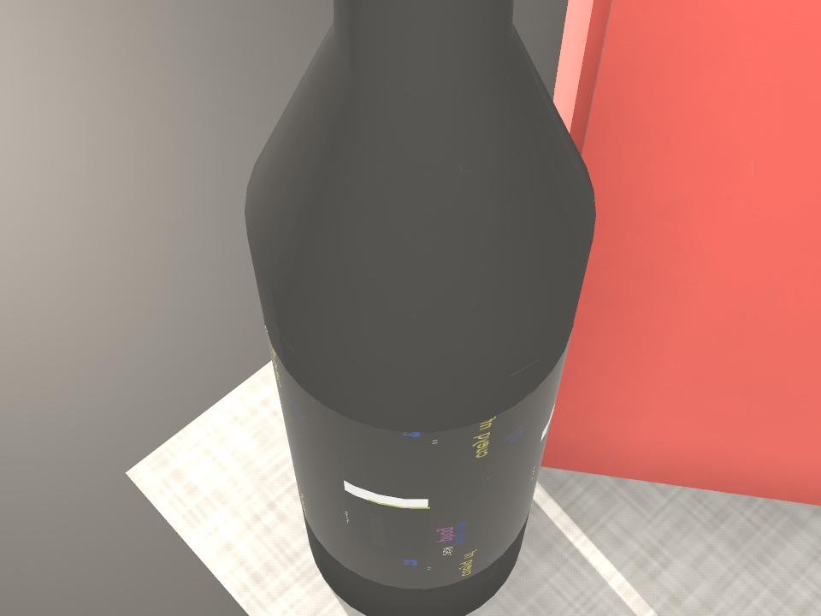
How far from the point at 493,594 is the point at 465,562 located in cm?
5.5

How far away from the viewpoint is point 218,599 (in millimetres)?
397

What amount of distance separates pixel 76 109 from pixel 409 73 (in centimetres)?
34.9

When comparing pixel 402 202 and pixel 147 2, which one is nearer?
pixel 402 202

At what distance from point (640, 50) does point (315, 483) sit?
147mm

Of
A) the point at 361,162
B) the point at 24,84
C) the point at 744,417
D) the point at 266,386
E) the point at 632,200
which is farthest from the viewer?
the point at 24,84

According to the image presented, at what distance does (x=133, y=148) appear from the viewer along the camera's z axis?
500 mm

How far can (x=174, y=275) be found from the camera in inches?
18.35

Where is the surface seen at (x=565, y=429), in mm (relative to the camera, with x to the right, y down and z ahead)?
(52, 41, 395)

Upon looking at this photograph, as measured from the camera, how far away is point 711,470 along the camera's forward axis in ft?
1.33

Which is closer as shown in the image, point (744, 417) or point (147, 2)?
point (744, 417)

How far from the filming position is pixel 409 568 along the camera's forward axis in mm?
343

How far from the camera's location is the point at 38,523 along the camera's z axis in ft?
1.35

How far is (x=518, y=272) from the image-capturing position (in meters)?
0.23

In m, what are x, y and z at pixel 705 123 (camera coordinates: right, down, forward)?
(0.065, -0.041, 0.259)

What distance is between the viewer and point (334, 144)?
0.703 ft

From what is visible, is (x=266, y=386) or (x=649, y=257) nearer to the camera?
(x=649, y=257)

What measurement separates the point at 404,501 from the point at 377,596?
84 mm

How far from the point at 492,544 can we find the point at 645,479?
0.312ft

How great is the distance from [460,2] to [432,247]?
5.0 cm

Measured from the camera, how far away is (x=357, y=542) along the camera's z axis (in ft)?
1.10

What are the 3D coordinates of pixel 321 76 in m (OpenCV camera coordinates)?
(-0.016, -0.042, 0.214)

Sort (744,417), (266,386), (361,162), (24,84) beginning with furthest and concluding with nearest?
(24,84)
(266,386)
(744,417)
(361,162)
